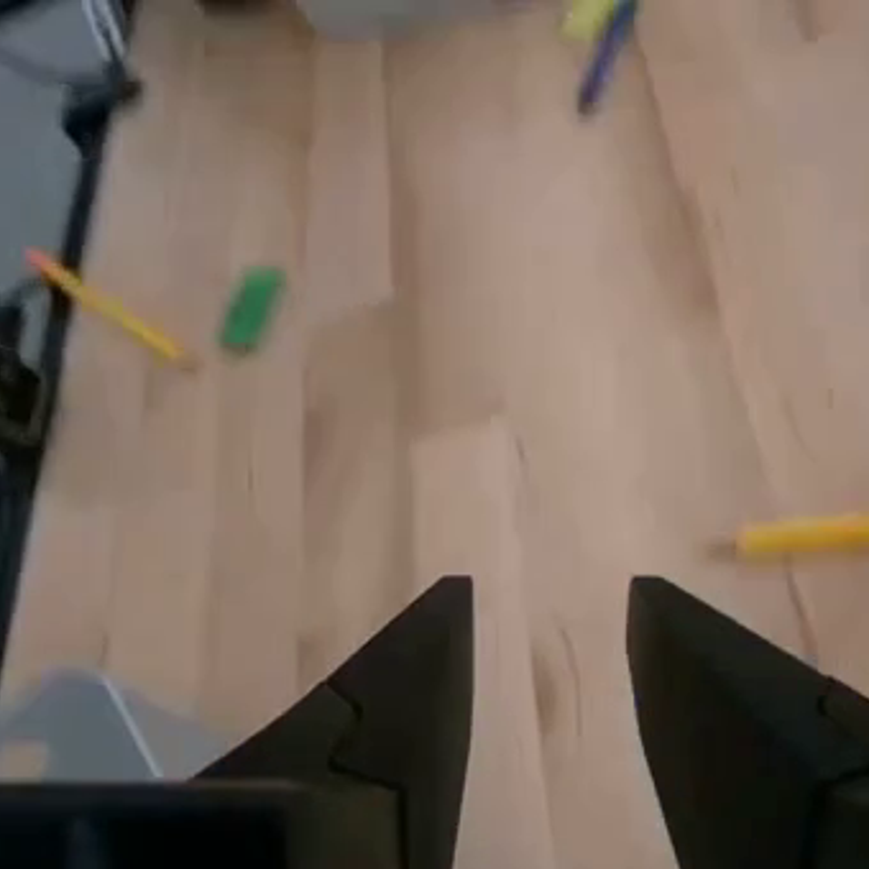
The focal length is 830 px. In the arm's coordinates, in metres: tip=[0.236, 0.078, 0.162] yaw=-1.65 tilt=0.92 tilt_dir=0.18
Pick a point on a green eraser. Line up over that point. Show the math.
Green eraser: pixel (254, 310)
Spot straight below the gripper: (709, 796)
Offset right in the image ≈ -0.192 m
Offset up in the image ≈ 0.238 m
Image right, in the arm's axes = (cos(yaw), sin(yaw)) = (cos(-1.65), sin(-1.65)) = (-0.079, -0.997)
Image up, in the arm's axes = (-sin(yaw), cos(yaw)) = (0.997, -0.079)
Move = offset right × image right + offset up × image up = -0.192 × (-0.079, -0.997) + 0.238 × (0.997, -0.079) = (0.252, 0.173) m
Target = tip + move = (0.236, 0.078) + (0.252, 0.173) = (0.488, 0.251) m
Distance to move = √(0.252² + 0.173²) = 0.306 m
Lined up to begin with (within 0.02 m)? 0.306 ≥ 0.02, so no
